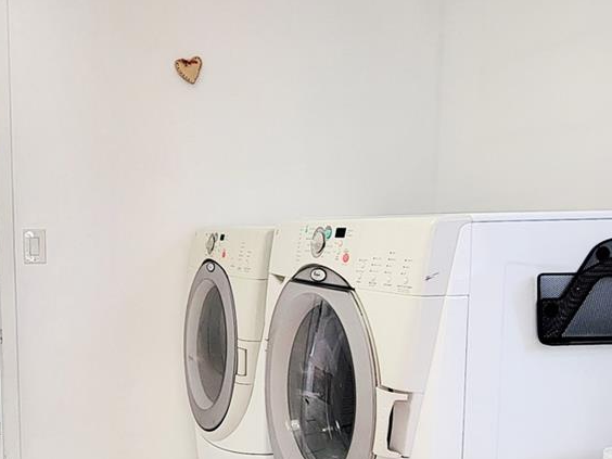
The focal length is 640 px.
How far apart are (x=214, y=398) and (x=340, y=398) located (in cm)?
67

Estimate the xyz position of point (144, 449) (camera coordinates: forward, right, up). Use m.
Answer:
(2.21, -0.58, -0.81)

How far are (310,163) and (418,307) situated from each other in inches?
52.7

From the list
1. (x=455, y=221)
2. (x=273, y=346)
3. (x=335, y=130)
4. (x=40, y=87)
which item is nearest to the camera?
(x=455, y=221)

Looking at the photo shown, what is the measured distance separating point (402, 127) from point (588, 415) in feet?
4.76

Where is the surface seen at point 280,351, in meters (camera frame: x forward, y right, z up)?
(1.64, -0.08, -0.31)

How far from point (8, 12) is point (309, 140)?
115 cm

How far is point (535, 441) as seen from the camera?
1334 millimetres

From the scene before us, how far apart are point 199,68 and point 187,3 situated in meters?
0.22

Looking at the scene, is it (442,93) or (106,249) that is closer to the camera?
(106,249)

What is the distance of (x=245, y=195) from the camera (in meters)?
2.37

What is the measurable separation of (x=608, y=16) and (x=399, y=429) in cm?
136

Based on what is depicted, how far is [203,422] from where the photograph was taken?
2.01 m

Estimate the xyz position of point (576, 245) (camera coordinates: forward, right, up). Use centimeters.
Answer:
(136, 44, -4)

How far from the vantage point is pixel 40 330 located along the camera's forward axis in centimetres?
205

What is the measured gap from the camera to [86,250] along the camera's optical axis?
2125 mm

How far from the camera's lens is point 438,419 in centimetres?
124

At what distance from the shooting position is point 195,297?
84.3 inches

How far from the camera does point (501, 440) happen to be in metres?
1.30

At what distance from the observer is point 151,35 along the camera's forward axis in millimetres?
2236

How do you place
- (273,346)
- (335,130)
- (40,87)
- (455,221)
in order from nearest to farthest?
(455,221) → (273,346) → (40,87) → (335,130)

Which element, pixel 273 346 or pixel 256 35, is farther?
pixel 256 35

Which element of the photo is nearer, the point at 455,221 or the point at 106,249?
the point at 455,221
